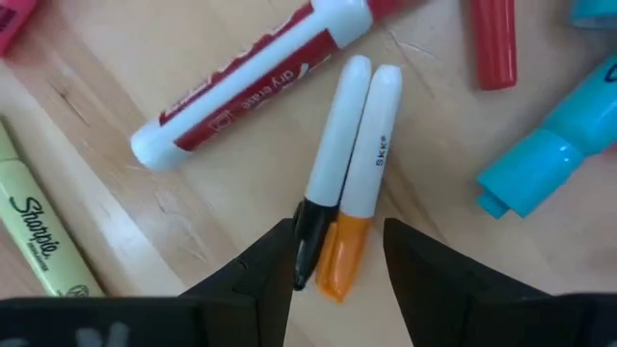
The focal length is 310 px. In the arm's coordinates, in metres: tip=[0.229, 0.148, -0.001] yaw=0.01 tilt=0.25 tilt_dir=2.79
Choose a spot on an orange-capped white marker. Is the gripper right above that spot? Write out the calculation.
Orange-capped white marker: at (345, 239)
Going straight down, the gripper lands at: (339, 228)
Offset right in the picture ~ 0.002 m
Offset up in the picture ~ -0.003 m
Picture right, in the arm's axes = (cos(yaw), sin(yaw)) = (cos(0.01), sin(0.01)) = (1.000, 0.010)
Picture up, in the arm's axes = (-sin(yaw), cos(yaw)) = (-0.010, 1.000)
Move = offset right * picture right + offset up * picture up = 0.002 * (1.000, 0.010) + (-0.003) * (-0.010, 1.000) = (0.002, -0.003) m
Target = tip + move = (0.229, 0.148) + (0.002, -0.003) = (0.231, 0.145) m
Distance to move = sqrt(0.002**2 + (-0.003)**2) = 0.004 m
Lined up (within 0.02 m)? 0.004 < 0.02, so yes
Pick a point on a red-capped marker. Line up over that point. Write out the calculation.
Red-capped marker: at (489, 35)
Going straight down, the gripper lands at: (339, 228)
Offset right in the picture ~ 0.041 m
Offset up in the picture ~ 0.063 m
Picture right, in the arm's axes = (cos(yaw), sin(yaw)) = (cos(0.01), sin(0.01)) = (1.000, 0.010)
Picture up, in the arm's axes = (-sin(yaw), cos(yaw)) = (-0.010, 1.000)
Move = offset right * picture right + offset up * picture up = 0.041 * (1.000, 0.010) + 0.063 * (-0.010, 1.000) = (0.040, 0.063) m
Target = tip + move = (0.229, 0.148) + (0.040, 0.063) = (0.269, 0.211) m
Distance to move = sqrt(0.040**2 + 0.063**2) = 0.075 m
Lined up already (within 0.02 m)? 0.075 >= 0.02, so no
